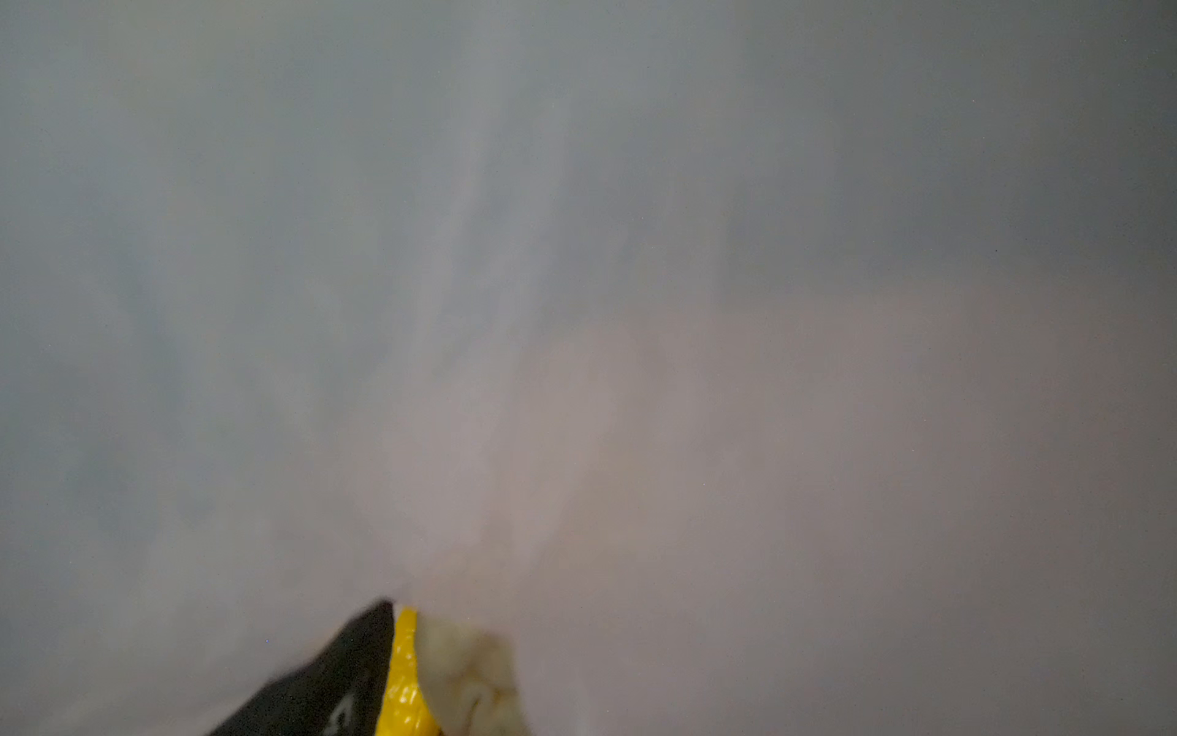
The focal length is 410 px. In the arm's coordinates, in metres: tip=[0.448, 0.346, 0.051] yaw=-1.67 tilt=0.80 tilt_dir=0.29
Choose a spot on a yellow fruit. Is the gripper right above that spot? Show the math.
Yellow fruit: pixel (402, 675)
Going straight down, the gripper lands at: (602, 572)
Offset right in the image: about -0.069 m
Offset up in the image: about -0.034 m
Image right, in the arm's axes = (cos(yaw), sin(yaw)) = (cos(-1.67), sin(-1.67)) = (-0.099, -0.995)
Image up, in the arm's axes = (-sin(yaw), cos(yaw)) = (0.995, -0.099)
Move = offset right * image right + offset up * image up = -0.069 * (-0.099, -0.995) + (-0.034) * (0.995, -0.099) = (-0.027, 0.072) m
Target = tip + move = (0.448, 0.346) + (-0.027, 0.072) = (0.421, 0.418) m
Length of the move = sqrt((-0.027)^2 + 0.072^2) = 0.077 m
Lined up (within 0.02 m)? 0.077 >= 0.02, so no
